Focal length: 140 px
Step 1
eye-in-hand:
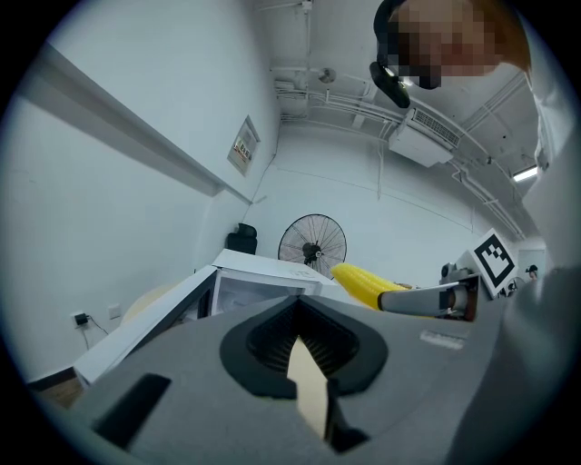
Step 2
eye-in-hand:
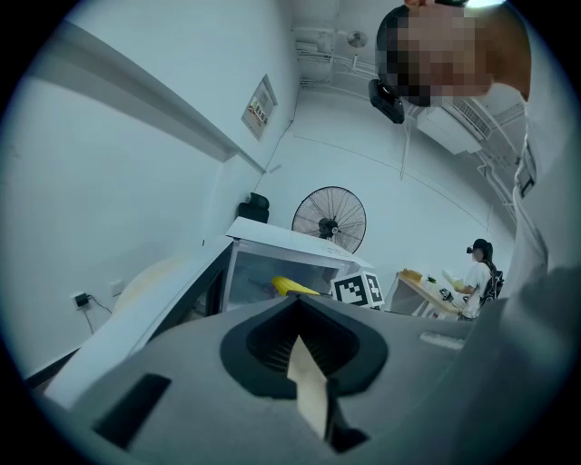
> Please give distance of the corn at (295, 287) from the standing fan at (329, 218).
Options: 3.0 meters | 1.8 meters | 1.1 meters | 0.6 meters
1.1 meters
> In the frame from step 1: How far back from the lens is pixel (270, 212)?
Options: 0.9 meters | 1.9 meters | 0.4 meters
1.9 meters
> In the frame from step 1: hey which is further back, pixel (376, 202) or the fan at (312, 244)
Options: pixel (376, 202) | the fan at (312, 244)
pixel (376, 202)
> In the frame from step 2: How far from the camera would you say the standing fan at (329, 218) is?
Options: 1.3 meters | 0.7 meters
1.3 meters
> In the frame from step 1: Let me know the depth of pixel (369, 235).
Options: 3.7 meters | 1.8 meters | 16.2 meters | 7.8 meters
1.8 meters
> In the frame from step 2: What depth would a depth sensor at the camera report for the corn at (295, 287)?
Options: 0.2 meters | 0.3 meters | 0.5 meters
0.3 meters
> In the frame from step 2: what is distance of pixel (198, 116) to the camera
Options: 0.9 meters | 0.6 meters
0.6 meters
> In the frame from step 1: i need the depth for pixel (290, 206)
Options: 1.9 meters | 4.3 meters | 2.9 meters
1.9 meters
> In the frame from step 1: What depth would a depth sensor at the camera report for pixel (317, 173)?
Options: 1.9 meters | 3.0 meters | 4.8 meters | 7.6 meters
1.9 meters
